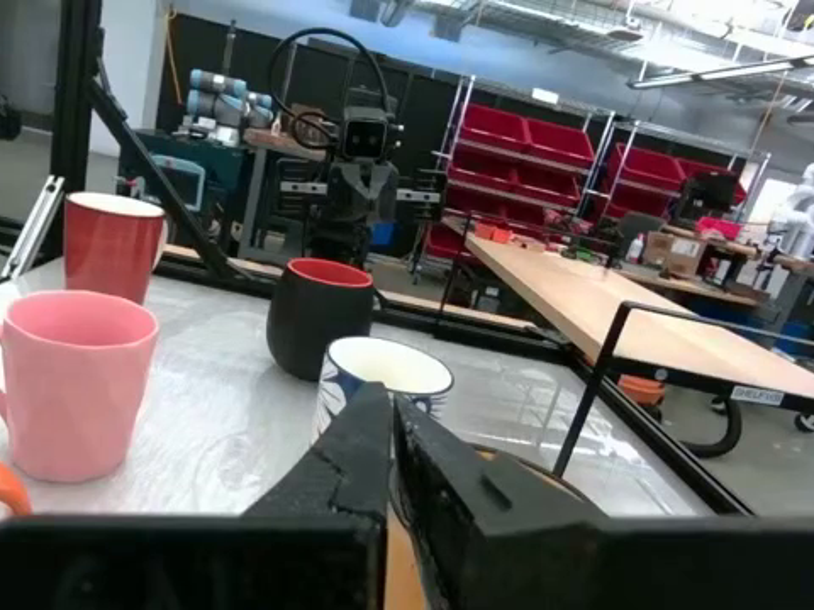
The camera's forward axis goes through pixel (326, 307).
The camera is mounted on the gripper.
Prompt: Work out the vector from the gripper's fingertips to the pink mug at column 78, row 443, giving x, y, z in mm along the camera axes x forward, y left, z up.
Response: (217, 159, -62)

